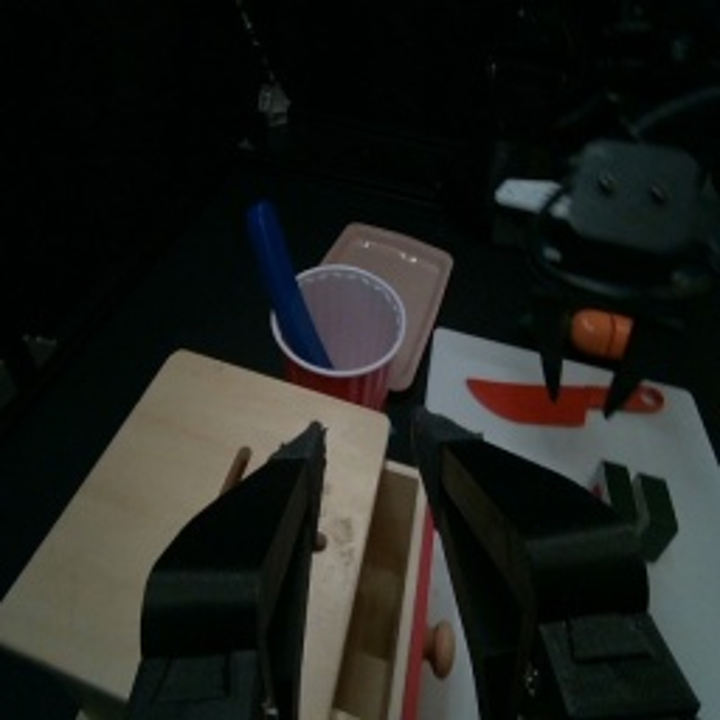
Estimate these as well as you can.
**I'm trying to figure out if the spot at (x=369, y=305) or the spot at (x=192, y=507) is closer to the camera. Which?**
The nearer one is the spot at (x=192, y=507).

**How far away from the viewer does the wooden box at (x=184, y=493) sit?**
22.1 centimeters from the camera.

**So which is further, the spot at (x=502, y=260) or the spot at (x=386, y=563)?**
It's the spot at (x=502, y=260).

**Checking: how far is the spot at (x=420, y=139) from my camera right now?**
Its depth is about 76.4 centimeters.

